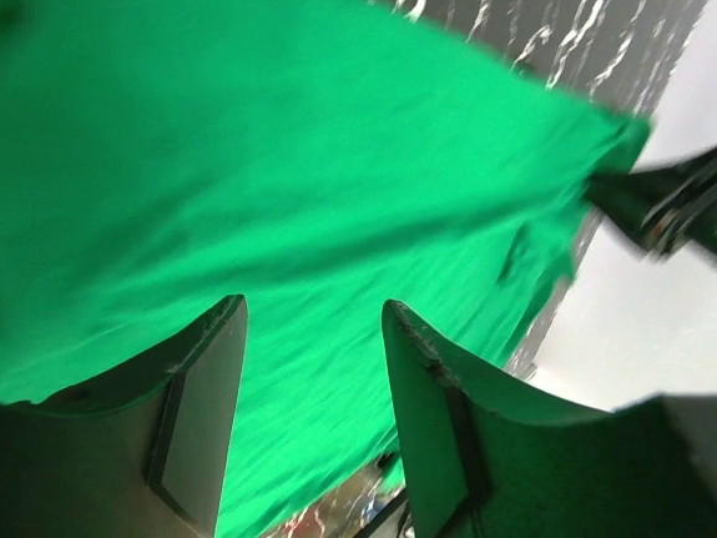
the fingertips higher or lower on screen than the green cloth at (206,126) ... Lower.
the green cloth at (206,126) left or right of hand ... Left.
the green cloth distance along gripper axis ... 46 mm.
